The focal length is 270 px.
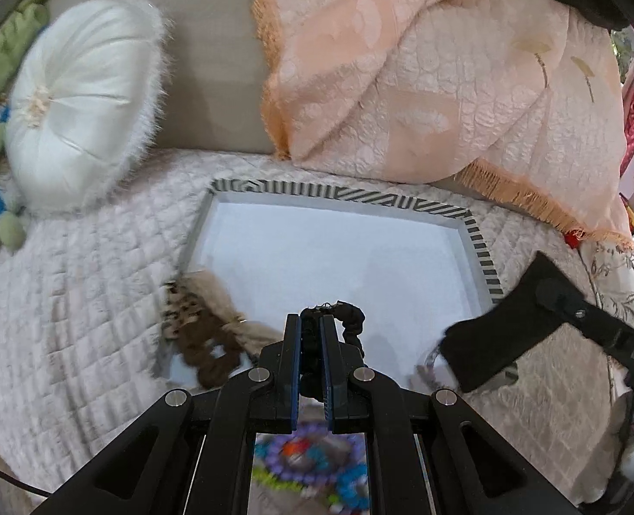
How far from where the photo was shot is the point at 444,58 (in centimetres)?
25.1

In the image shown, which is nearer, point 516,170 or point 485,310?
point 485,310

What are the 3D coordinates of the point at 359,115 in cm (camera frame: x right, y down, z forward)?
(6.0, -19.6, 33.1)

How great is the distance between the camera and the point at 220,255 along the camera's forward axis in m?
0.270

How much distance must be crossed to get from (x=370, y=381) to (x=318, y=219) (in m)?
0.252

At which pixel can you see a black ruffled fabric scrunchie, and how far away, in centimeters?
(346,323), 13.6 centimeters

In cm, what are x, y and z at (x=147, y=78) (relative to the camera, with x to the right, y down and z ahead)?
(-22.0, -23.7, 24.0)

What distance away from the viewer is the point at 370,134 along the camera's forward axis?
34.2 centimetres

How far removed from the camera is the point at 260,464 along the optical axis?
16.2cm

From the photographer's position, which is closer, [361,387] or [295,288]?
[361,387]

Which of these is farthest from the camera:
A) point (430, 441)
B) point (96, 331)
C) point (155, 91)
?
point (155, 91)

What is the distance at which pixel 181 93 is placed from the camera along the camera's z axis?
1.108ft

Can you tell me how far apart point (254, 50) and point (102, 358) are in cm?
43.1

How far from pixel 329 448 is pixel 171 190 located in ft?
1.188

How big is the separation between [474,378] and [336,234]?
21.9cm

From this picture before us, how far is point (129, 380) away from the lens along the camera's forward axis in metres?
0.183

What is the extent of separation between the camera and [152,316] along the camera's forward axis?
0.227 m

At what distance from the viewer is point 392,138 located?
13.20 inches
